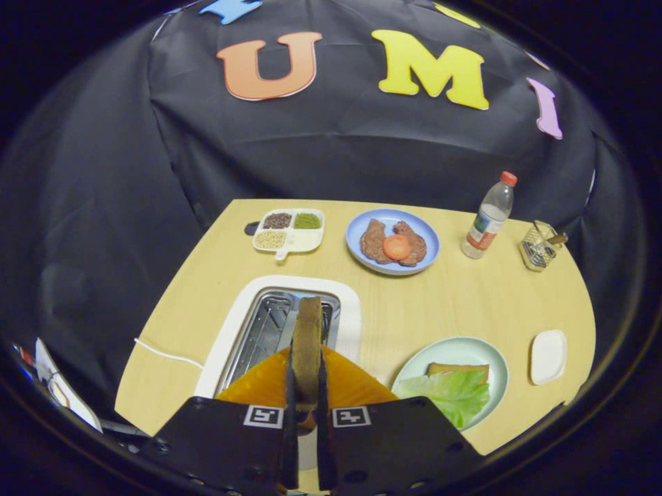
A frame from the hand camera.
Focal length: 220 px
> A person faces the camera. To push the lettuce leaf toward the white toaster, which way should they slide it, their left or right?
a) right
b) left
a
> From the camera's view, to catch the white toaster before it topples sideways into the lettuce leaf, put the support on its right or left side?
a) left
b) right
b
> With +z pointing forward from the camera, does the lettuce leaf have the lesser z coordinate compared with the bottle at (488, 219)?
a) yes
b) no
a
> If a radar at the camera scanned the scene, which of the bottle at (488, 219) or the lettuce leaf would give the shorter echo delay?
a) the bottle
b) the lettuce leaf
b
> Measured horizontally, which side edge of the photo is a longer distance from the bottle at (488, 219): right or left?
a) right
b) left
b
